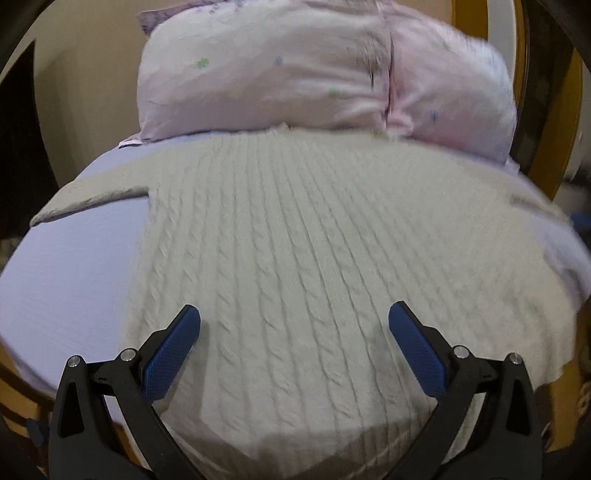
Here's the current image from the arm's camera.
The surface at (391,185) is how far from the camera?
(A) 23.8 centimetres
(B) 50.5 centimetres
A
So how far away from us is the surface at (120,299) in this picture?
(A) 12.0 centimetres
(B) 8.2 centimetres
A
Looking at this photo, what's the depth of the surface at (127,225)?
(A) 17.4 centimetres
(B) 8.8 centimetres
A
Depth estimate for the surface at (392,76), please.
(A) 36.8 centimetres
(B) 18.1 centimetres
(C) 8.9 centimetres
A
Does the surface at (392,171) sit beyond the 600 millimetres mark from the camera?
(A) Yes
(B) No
B
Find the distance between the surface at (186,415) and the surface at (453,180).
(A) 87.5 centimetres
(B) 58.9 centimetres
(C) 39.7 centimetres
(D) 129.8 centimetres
C
